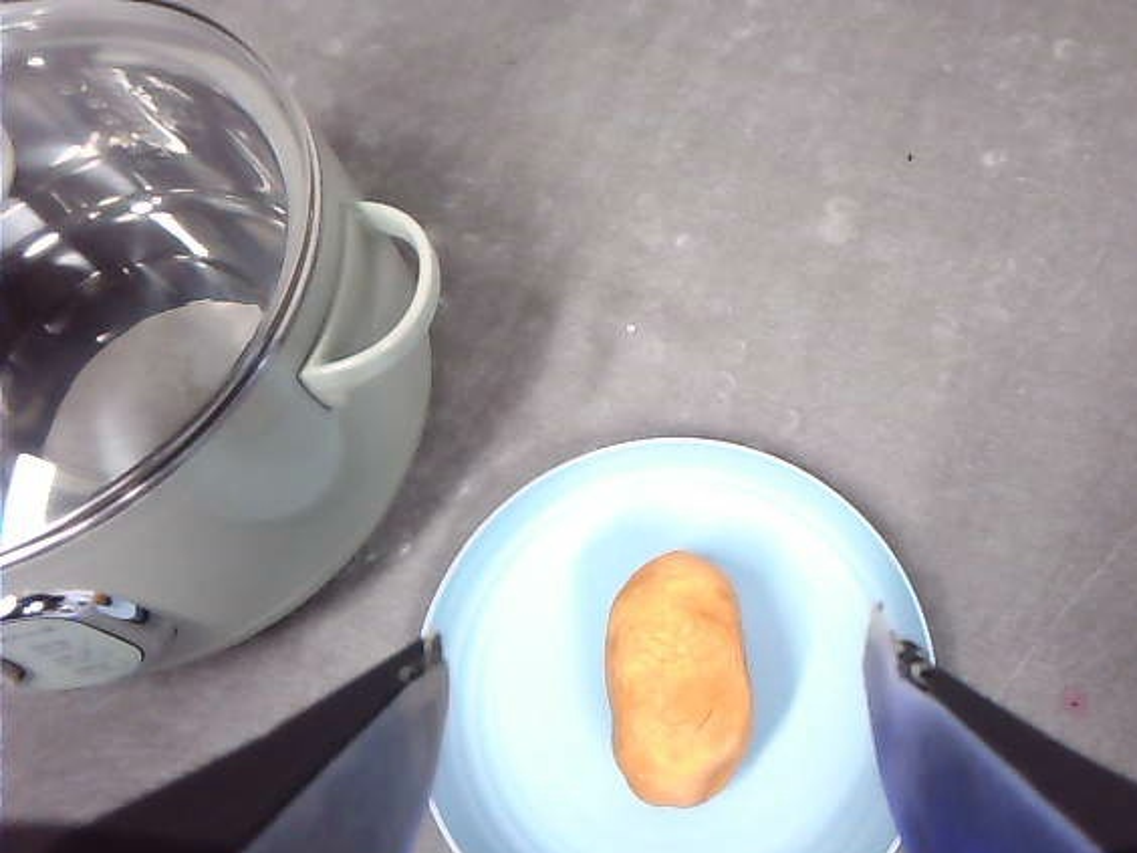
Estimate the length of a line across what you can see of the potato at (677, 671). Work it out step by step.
True size ≈ 8.7 cm
Opposite edges: (666, 556), (691, 805)
Apparent size = sqrt((691 - 666)^2 + (805 - 556)^2) = 250 px
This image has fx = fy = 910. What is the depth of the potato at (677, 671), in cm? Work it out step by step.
Distance = focal length * true size / apparent size = 910 * 8.7 / 250 = 31.7 cm
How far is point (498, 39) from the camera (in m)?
0.51
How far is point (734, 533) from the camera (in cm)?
38.3
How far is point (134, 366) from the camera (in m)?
0.43
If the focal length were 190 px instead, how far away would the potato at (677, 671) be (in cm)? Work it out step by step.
Distance = focal length * true size / apparent size = 190 * 8.7 / 250 = 6.6 cm
